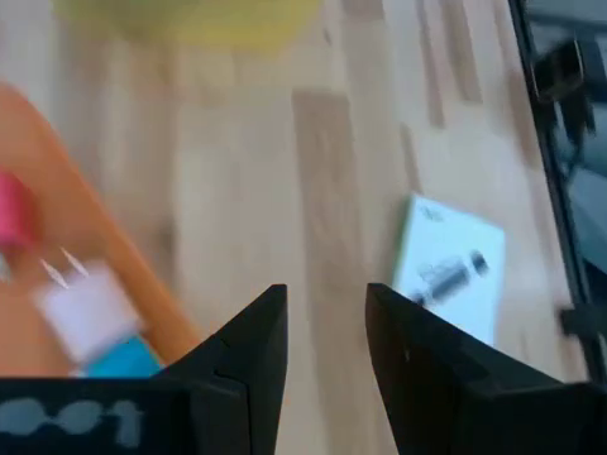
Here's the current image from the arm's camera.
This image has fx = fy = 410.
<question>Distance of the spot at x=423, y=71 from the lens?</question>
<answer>About 36.7 cm.</answer>
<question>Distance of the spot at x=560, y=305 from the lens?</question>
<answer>About 34.6 cm.</answer>
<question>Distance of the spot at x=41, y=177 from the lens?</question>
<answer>About 25.7 cm.</answer>
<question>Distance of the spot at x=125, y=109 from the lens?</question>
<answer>About 28.4 cm.</answer>
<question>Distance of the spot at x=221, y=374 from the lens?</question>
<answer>About 6.0 cm.</answer>
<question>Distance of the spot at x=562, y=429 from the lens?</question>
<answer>About 4.1 cm.</answer>
